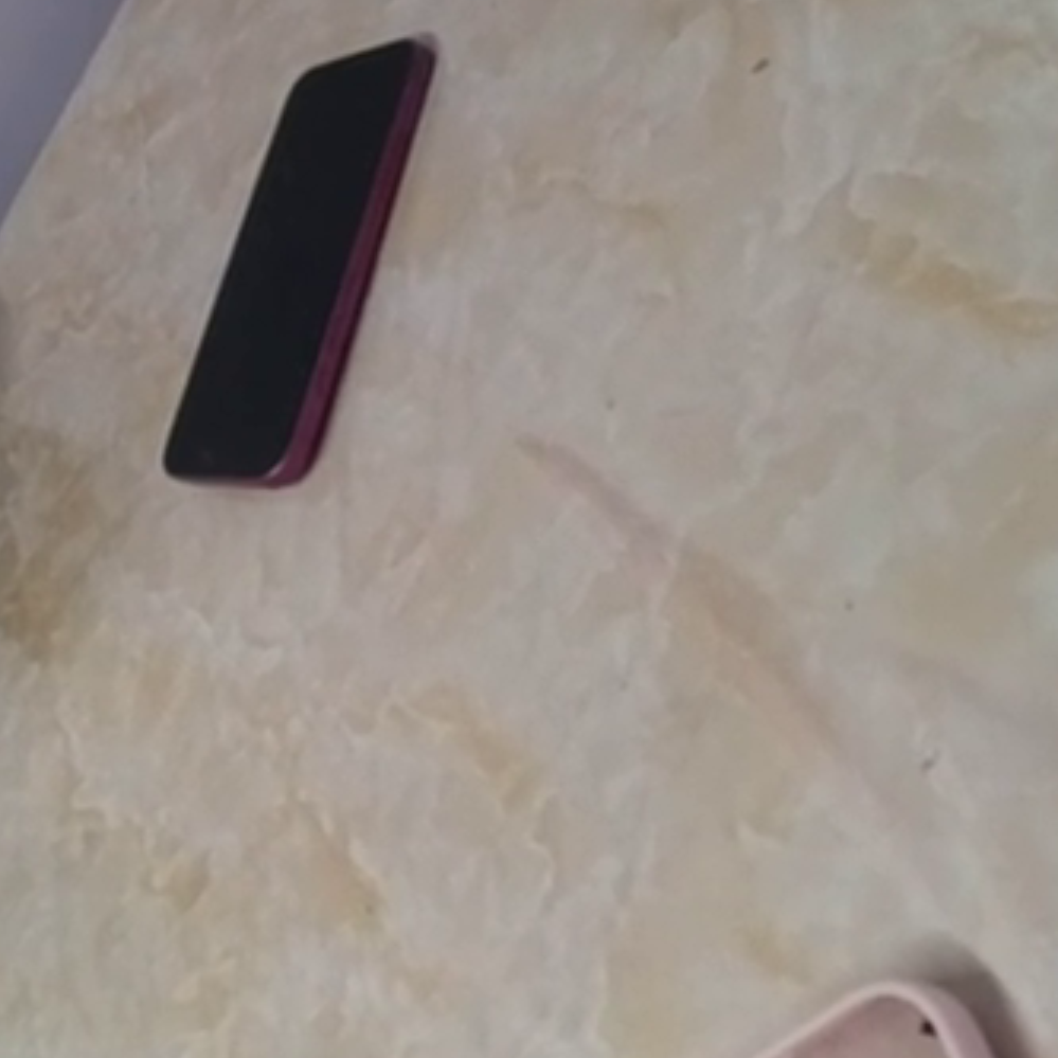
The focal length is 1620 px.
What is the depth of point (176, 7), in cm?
67.5
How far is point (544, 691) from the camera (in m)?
0.36
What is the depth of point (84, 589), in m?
0.54
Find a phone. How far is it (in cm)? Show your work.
Position in the image: (287, 316)
Endpoints: (231, 485), (369, 53)
Span in pixels = √((369 − 231)² + (485 − 53)²) = 454 px
Physical span ≈ 14.6 cm
Distance = focal length × physical span ÷ span in pixels = 1620 × 14.6 ÷ 454 = 52.1 cm
